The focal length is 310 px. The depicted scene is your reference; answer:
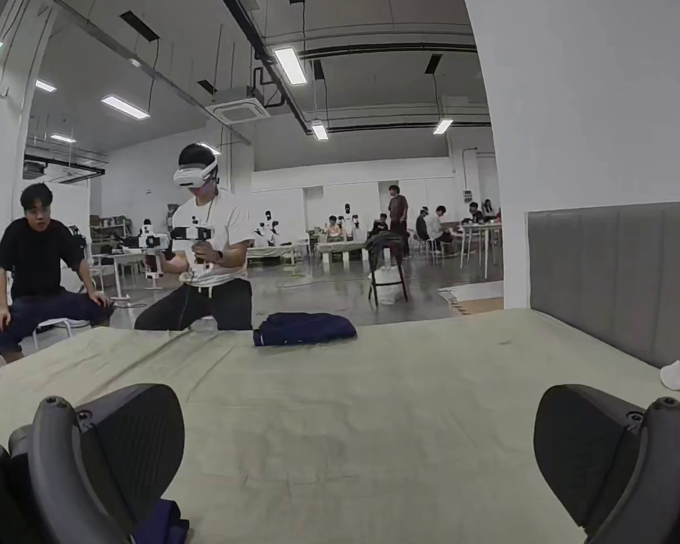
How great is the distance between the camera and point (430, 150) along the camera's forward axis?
8.107 meters

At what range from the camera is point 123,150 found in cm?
853.8

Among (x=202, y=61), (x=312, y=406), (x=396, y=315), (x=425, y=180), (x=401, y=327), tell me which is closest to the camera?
(x=312, y=406)

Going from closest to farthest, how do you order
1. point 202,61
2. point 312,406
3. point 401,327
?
point 312,406
point 401,327
point 202,61

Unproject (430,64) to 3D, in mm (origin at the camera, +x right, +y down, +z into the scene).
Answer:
(2360, -5494, 6776)

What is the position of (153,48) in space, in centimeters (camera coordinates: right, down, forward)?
(-426.1, -476.3, 483.3)

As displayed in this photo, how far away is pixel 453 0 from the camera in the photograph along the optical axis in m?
4.151

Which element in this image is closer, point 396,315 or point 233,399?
point 233,399

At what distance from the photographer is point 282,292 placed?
4.574 meters

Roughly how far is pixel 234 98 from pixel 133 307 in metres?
3.972

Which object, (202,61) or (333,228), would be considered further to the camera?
(333,228)

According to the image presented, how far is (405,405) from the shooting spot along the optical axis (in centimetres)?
59.2

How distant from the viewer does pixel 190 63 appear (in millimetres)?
5734

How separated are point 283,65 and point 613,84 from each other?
4610 mm

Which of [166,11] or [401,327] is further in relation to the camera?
[166,11]

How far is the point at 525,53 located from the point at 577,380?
1293 mm

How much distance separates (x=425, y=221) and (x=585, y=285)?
671.1 cm

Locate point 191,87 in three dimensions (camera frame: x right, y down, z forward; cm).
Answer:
(-410.9, -482.9, 676.5)

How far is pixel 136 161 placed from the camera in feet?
28.251

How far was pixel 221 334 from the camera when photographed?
1.146 m

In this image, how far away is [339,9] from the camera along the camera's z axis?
4566 mm

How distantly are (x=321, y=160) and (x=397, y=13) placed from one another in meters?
4.435

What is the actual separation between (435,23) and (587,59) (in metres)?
6.305
